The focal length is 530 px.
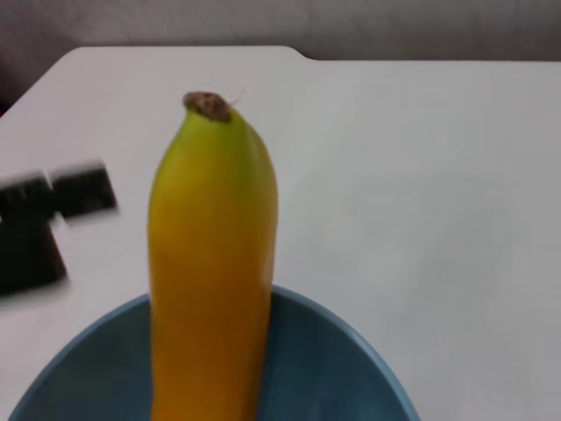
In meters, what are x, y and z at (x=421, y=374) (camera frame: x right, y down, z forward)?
(0.073, 0.088, 0.289)

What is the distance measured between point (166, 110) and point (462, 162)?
320 mm

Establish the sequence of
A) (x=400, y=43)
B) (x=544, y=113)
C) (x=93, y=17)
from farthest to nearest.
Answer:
(x=93, y=17) → (x=400, y=43) → (x=544, y=113)

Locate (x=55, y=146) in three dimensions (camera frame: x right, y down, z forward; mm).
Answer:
(-256, -73, 593)

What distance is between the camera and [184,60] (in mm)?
613

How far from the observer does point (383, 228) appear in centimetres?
36.0

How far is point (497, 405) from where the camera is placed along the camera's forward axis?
266 mm

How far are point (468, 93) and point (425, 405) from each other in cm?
24.6

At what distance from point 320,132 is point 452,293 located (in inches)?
7.54

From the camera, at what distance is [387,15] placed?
48.6 cm

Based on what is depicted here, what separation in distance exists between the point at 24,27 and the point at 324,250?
1.942 ft

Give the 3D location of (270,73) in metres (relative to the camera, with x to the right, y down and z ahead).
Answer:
(-0.016, -0.139, 0.533)

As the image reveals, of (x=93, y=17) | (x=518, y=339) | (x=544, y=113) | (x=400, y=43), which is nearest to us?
(x=518, y=339)

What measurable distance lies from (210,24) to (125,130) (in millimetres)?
150

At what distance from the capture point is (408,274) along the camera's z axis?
33.1 centimetres

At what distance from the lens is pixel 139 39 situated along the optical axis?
663 mm

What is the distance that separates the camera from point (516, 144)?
366mm

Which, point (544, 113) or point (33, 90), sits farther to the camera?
point (33, 90)

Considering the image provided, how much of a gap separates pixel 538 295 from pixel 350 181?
15.5 centimetres

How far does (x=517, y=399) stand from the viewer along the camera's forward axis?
0.27 metres

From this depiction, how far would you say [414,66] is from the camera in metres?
0.46

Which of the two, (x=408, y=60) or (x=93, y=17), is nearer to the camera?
(x=408, y=60)
